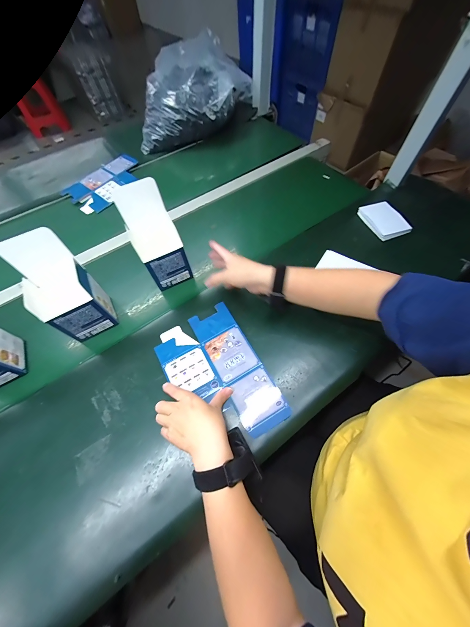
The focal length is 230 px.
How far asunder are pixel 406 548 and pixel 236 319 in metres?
0.35

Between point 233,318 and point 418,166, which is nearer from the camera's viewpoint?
point 233,318

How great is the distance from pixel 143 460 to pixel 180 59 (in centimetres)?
106.1

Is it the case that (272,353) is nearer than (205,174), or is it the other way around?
(272,353)

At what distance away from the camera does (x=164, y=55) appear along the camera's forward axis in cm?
71.1

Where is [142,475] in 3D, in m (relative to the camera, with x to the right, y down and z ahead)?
(-0.139, 0.242, 0.341)

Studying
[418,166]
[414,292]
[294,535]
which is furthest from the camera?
[418,166]

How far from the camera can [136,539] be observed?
0.30 m

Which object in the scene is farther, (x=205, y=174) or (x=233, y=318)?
(x=205, y=174)

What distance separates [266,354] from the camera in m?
0.42

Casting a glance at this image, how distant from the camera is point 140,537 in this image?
0.30m

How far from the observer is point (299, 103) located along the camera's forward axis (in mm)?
1672

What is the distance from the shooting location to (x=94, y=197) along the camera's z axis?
2.097 feet

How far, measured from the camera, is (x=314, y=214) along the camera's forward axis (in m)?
0.80

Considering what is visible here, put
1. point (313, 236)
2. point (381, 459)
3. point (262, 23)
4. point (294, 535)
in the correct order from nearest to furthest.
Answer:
point (381, 459)
point (294, 535)
point (313, 236)
point (262, 23)

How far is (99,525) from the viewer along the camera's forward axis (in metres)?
0.31

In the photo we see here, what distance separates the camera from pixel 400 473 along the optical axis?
0.21m

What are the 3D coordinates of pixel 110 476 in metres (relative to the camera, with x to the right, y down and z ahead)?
(-0.188, 0.245, 0.342)

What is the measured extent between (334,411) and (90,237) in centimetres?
76.8

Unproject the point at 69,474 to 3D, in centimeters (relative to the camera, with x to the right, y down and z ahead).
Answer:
(-24.8, 24.2, 34.3)

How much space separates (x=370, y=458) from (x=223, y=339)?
0.27m

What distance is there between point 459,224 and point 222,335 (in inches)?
23.14

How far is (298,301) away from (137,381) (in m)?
0.31
